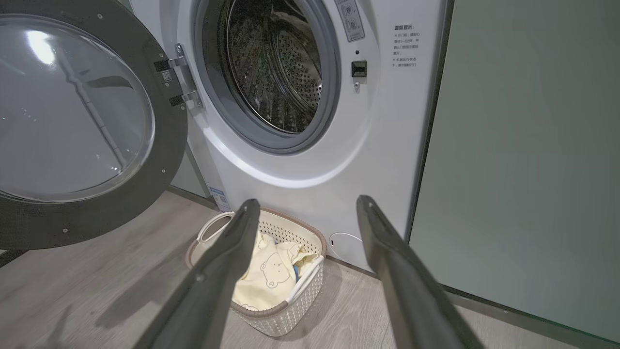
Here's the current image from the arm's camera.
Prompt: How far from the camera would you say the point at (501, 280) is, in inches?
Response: 15.4 in

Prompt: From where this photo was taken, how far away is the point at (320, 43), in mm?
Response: 344 mm

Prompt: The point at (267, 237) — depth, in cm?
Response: 61.6 cm

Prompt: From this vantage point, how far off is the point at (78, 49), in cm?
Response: 38.0 cm

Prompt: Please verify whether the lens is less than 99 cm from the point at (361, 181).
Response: yep

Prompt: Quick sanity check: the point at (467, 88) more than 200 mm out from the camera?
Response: yep

